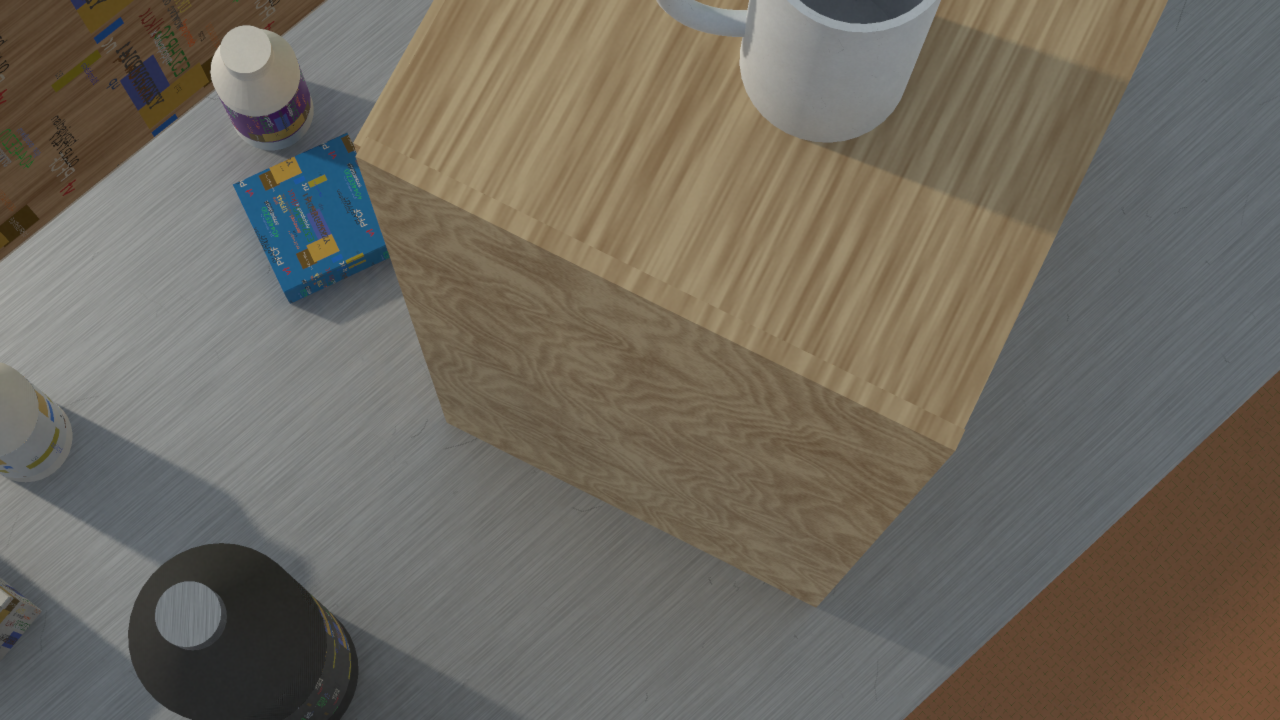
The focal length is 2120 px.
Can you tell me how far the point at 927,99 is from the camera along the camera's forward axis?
0.822 metres

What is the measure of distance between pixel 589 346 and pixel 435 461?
401 millimetres

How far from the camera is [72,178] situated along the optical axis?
2.147m

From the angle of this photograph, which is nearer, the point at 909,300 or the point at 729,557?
the point at 909,300

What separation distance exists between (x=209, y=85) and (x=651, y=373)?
1403mm

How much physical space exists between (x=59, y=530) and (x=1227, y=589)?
4.478 ft

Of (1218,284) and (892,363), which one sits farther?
(1218,284)

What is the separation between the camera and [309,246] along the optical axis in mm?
1304

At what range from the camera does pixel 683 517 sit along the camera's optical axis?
121.5 centimetres

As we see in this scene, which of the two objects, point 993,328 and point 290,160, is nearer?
point 993,328

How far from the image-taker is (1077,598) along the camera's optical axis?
7.324 ft

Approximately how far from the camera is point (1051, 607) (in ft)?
7.315

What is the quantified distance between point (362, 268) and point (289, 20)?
967 mm

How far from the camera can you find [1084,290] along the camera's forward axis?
1337 millimetres

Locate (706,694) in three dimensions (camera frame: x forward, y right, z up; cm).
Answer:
(127.4, 4.0, -20.1)

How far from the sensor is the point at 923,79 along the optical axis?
2.703ft

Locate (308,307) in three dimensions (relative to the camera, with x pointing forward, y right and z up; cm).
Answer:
(132.4, -20.7, 3.3)

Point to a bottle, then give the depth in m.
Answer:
[239,640], 1.001 m
